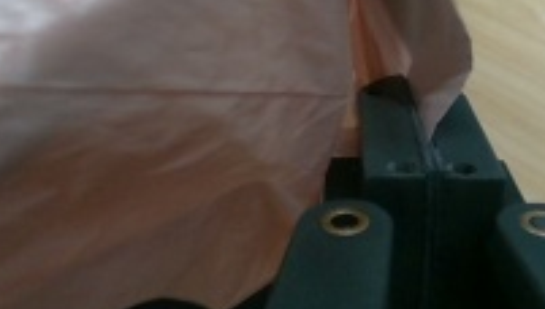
Prompt: what depth is the spot at (470, 172) at
Response: 7.9 cm

Prompt: What's nearer the camera in this picture, the spot at (535, 136) or the spot at (427, 277)?
Response: the spot at (427, 277)

Prompt: Let me check the distance from the spot at (324, 264) to the spot at (427, 277).
Response: 2.3 cm

Prompt: Give an estimate of the distance between the spot at (435, 250) and the spot at (470, 172).
Response: 1.2 cm

Prompt: I want to know how far the spot at (443, 242) is from the spot at (535, 136).
Response: 29.5 cm

Prompt: Checking: how far is the spot at (435, 250) from my camera right now?
Response: 7.9 cm

Prompt: What's the range from the camera to the spot at (443, 242)?
Response: 7.8 cm

